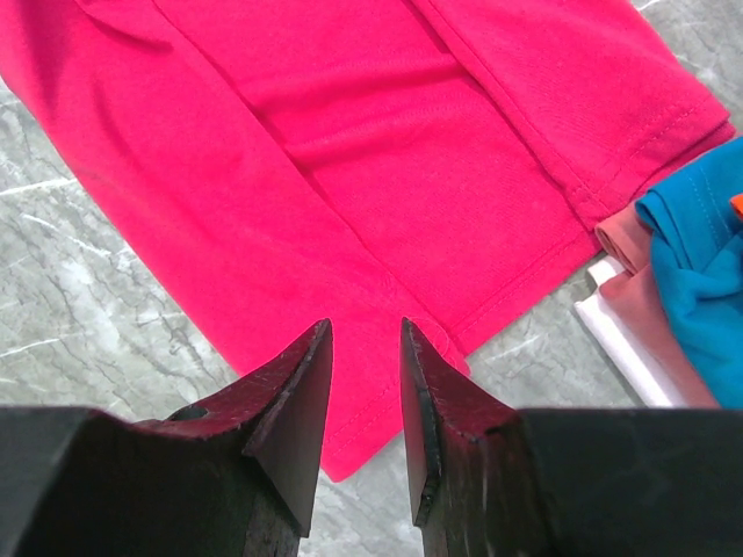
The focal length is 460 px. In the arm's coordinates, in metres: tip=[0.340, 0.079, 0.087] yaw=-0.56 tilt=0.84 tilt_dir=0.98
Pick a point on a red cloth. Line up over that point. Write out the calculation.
Red cloth: pixel (365, 163)
Where the gripper would land: (367, 309)
Gap right in the picture ≈ -0.001 m
Gap up in the picture ≈ 0.070 m
Picture right, in the arm's axes = (cos(yaw), sin(yaw)) = (cos(-0.56), sin(-0.56)) = (0.847, -0.531)
Picture up, in the arm's axes = (-sin(yaw), cos(yaw)) = (0.531, 0.847)
Move = gap right × picture right + gap up × picture up = -0.001 × (0.847, -0.531) + 0.070 × (0.531, 0.847) = (0.036, 0.060) m
New position = tip + move = (0.340, 0.079) + (0.036, 0.060) = (0.376, 0.139) m
Length of the move = √(0.036² + 0.060²) = 0.070 m
Lined up already (within 0.02 m)? 0.070 ≥ 0.02, so no
